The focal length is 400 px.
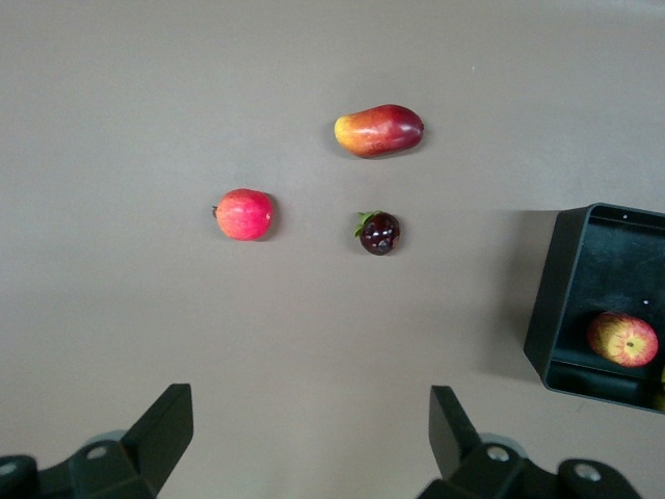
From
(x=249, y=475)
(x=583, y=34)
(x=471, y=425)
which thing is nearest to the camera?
(x=471, y=425)

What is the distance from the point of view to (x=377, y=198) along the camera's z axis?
1.985 ft

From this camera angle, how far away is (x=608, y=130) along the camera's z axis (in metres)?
0.560

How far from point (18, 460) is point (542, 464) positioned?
72.1cm

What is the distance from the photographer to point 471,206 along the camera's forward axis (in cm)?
59.2

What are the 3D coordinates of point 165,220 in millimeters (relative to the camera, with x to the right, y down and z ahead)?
(-273, -53, 643)

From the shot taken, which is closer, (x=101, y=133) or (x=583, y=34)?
(x=583, y=34)

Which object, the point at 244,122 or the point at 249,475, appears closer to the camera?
the point at 244,122

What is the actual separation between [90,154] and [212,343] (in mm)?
363

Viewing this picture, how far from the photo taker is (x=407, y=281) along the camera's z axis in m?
0.616

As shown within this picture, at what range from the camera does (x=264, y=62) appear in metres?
0.597

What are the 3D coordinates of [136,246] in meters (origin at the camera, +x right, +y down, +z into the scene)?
(-0.325, -0.012, 0.654)

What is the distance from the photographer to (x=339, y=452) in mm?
662

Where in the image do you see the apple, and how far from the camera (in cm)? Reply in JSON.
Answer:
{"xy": [621, 339], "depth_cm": 52.5}

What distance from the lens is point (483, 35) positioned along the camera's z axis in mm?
561

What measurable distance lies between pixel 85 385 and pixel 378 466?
52.1cm

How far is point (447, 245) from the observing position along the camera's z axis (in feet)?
1.979

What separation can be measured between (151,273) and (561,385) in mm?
628
